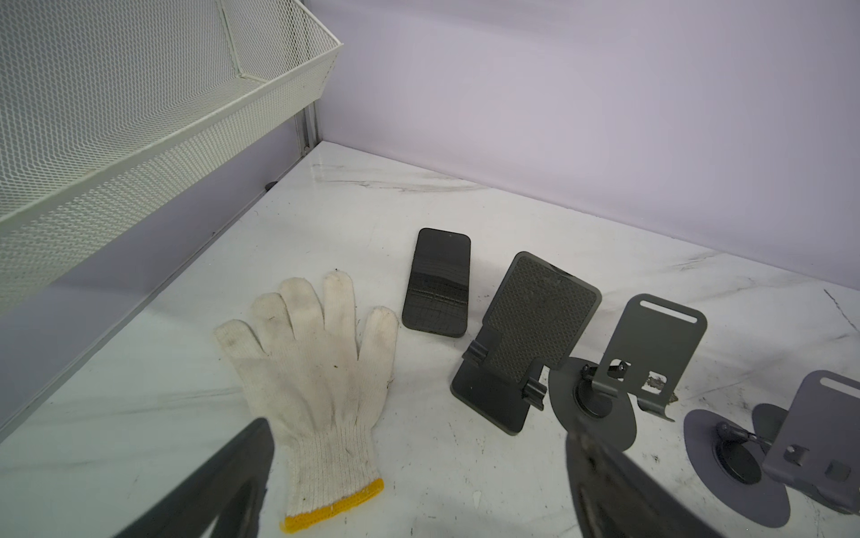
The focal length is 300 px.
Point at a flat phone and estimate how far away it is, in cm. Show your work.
Pixel: (437, 284)
Endpoints: (409, 276), (468, 288)
Size in pixels = sqrt((468 - 409)^2 + (288 - 276)^2) = 60 px
True size ≈ 7.3 cm
Distance from the camera = focal length * true size / size in pixels = 300 * 7.3 / 60 = 36.5 cm
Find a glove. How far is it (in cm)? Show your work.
Pixel: (312, 373)
Endpoints: (289, 279), (366, 500)
Size in pixels = sqrt((366 - 289)^2 + (500 - 279)^2) = 234 px
True size ≈ 21.5 cm
Distance from the camera = focal length * true size / size in pixels = 300 * 21.5 / 234 = 27.6 cm
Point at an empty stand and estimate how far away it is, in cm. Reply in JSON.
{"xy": [642, 353], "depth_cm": 24.1}
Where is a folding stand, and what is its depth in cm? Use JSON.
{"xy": [488, 400], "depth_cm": 27.8}
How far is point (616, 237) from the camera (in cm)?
47.3
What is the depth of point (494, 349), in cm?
25.6
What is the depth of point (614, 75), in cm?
40.9
